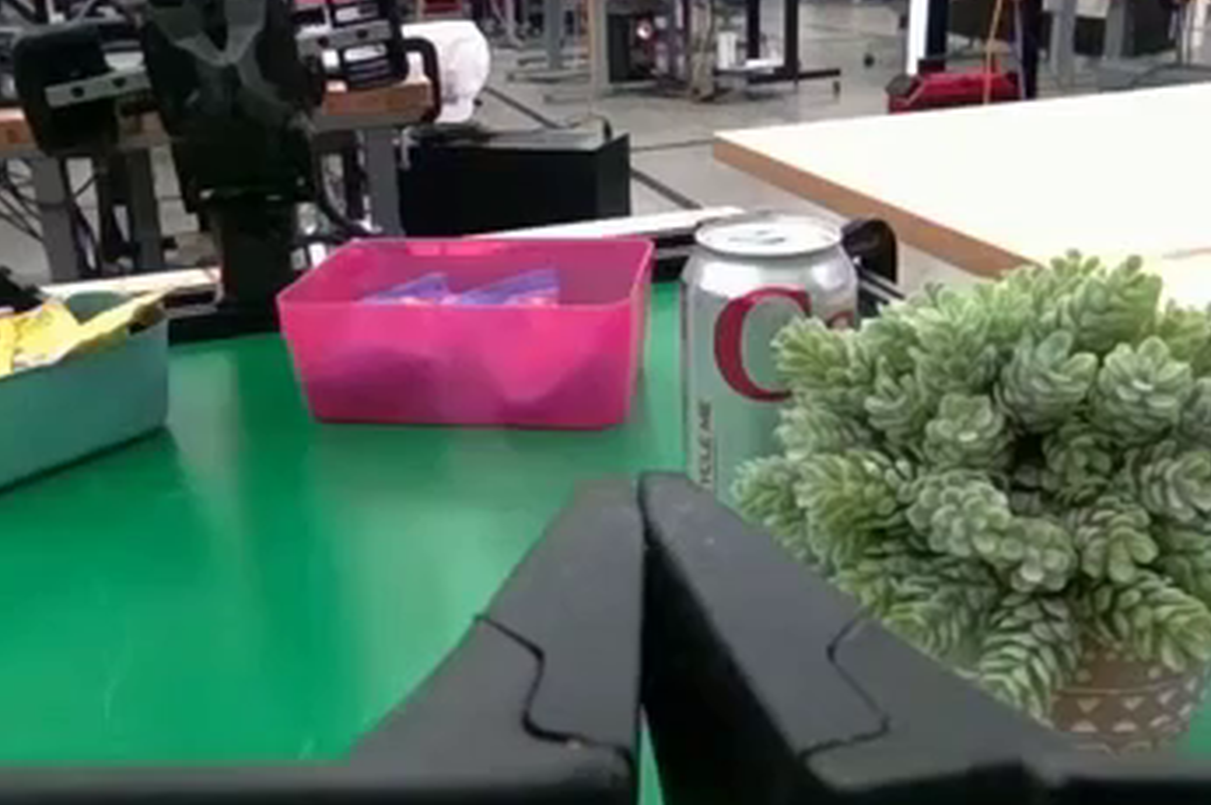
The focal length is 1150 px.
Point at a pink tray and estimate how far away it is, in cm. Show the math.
Pixel: (404, 365)
Endpoints: (285, 334), (642, 334)
Size in the image = 642 − 285 = 357 px
True size ≈ 18.4 cm
Depth = focal length × true size ÷ size in the image = 1150 × 18.4 ÷ 357 = 59.3 cm
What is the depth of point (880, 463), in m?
0.311
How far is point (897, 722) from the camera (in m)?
0.062
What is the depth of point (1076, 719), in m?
0.295
